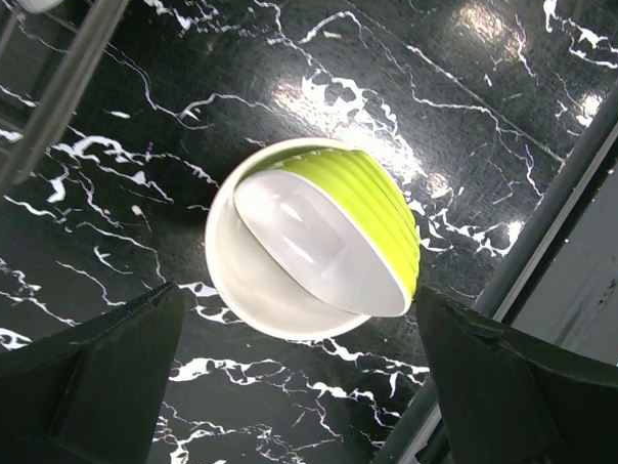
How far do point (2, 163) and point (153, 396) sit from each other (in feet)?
0.671

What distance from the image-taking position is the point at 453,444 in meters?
0.111

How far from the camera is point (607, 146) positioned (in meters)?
0.308

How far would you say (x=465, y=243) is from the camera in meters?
0.304

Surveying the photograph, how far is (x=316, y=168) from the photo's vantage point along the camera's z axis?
177mm

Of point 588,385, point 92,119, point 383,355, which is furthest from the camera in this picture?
point 383,355

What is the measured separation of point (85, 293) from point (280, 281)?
13.3cm

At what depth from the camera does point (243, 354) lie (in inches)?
11.52

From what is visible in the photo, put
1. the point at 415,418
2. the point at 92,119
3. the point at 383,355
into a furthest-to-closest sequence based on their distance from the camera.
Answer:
the point at 415,418 → the point at 383,355 → the point at 92,119

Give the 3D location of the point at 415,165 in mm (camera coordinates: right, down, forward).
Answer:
(75, -47, 283)

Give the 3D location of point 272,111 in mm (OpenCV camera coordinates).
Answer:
(-23, -78, 258)

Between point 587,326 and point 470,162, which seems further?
point 587,326

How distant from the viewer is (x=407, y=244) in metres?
0.190

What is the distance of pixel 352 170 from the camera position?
18.3 centimetres

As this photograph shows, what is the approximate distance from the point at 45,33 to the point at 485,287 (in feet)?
1.123

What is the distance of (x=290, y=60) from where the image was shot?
253 mm

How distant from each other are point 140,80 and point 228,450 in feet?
0.903

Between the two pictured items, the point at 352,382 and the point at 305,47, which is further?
the point at 352,382

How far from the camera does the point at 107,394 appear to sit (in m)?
0.089

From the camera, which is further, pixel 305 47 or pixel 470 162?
pixel 470 162

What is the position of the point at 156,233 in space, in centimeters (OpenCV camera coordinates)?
(-10.1, 0.1, 26.2)

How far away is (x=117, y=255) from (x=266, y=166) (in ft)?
0.419

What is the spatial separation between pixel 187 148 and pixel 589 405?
0.793 feet
